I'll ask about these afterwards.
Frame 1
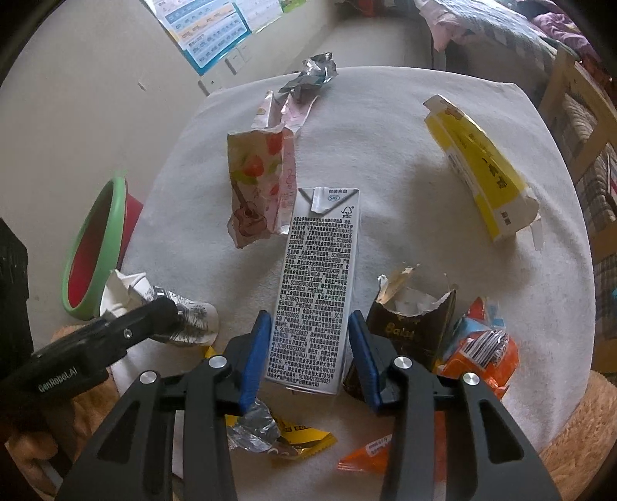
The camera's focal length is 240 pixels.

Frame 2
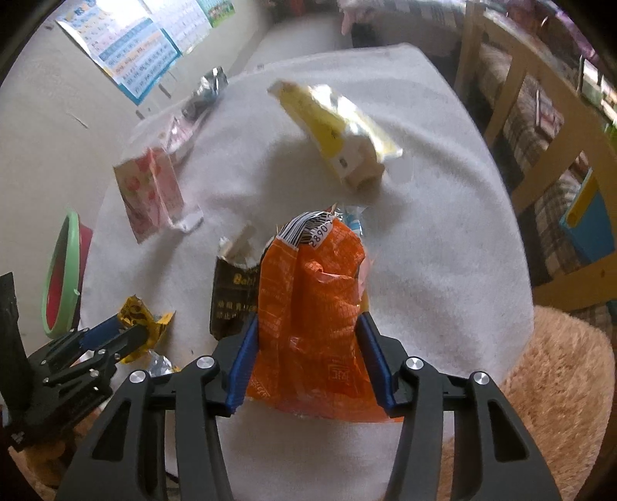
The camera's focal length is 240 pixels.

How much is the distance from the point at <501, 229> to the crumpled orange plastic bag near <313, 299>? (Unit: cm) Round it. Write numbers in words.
sixteen centimetres
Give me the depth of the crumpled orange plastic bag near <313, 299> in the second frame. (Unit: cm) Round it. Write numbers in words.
eleven centimetres
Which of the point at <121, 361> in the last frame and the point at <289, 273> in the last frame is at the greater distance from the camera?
the point at <121, 361> in the last frame
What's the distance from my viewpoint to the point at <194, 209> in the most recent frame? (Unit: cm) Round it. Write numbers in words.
twenty-one centimetres
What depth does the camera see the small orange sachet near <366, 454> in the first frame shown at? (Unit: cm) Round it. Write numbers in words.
ten centimetres
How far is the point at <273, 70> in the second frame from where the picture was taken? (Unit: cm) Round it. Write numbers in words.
twenty-six centimetres
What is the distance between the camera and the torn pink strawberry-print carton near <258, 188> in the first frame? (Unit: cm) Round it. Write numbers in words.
thirteen centimetres
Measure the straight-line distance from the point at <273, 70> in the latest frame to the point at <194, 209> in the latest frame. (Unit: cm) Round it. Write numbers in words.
twenty-four centimetres
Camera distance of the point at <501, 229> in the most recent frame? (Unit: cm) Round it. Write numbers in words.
fourteen centimetres
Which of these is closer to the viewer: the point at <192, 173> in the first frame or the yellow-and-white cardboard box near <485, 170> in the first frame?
the yellow-and-white cardboard box near <485, 170> in the first frame
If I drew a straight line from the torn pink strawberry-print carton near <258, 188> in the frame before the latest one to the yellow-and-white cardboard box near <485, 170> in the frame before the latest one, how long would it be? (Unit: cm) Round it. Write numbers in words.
fifteen centimetres
